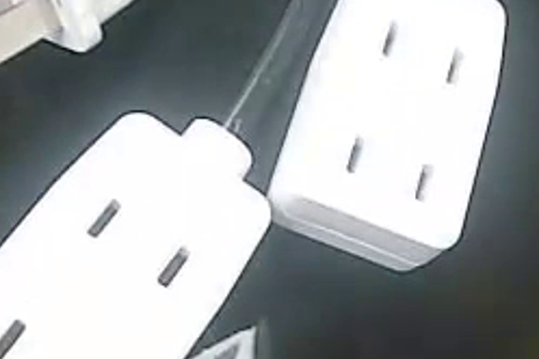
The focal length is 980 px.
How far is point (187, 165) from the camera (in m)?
0.15
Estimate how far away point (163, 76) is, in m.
0.17
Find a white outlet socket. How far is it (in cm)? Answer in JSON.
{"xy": [126, 256], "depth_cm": 14.0}
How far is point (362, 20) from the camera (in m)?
0.16
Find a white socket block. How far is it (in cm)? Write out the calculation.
Pixel: (373, 180)
Edges: (309, 74), (485, 133)
Size in the image = sqrt((485 - 309)**2 + (133 - 74)**2) = 186 px
Physical size ~ 3.0 cm
Depth = focal length * physical size / size in the image = 980 * 3.0 / 186 = 15.8 cm
